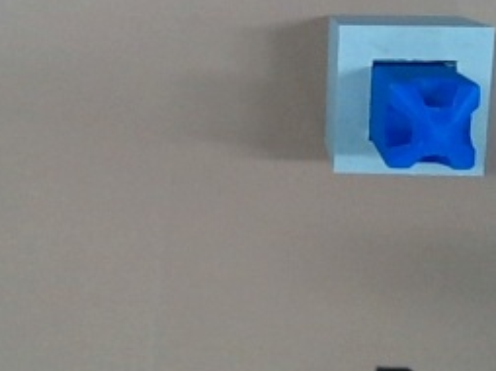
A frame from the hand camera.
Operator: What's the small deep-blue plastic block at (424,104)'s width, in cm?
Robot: I'd put it at 5.7 cm.
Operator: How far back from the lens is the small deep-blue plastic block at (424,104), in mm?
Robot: Looks like 411 mm.
